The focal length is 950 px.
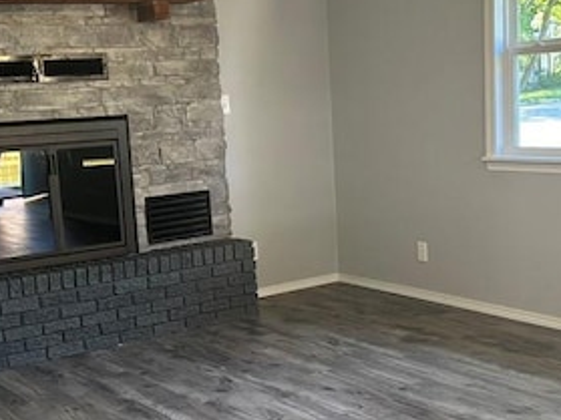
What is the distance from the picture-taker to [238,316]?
545 cm

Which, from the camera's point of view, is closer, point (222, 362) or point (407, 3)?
point (222, 362)

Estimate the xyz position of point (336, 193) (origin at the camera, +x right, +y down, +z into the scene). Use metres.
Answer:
(0.37, -0.10, 6.22)

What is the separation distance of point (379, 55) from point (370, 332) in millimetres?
1748

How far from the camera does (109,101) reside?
17.0ft

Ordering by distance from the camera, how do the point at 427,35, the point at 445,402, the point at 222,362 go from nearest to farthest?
the point at 445,402 → the point at 222,362 → the point at 427,35

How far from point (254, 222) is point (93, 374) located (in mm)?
1740

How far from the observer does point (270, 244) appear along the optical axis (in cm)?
602

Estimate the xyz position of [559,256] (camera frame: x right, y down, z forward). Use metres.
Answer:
(1.43, 0.24, 4.85)

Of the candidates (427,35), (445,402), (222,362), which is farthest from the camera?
(427,35)

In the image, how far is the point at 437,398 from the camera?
389cm

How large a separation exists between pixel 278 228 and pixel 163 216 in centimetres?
90

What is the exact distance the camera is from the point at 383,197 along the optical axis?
5.89 m

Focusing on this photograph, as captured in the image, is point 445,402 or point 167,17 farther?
point 167,17

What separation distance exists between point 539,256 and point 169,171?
6.84ft

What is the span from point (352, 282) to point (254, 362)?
5.78ft

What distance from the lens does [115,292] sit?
504 centimetres

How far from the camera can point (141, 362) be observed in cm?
468

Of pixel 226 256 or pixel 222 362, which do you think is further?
pixel 226 256

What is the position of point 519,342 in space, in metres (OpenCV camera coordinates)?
(1.18, 0.66, 4.66)

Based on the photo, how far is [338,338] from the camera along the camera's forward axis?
193 inches

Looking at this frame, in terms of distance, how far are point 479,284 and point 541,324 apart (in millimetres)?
483

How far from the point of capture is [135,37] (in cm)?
526
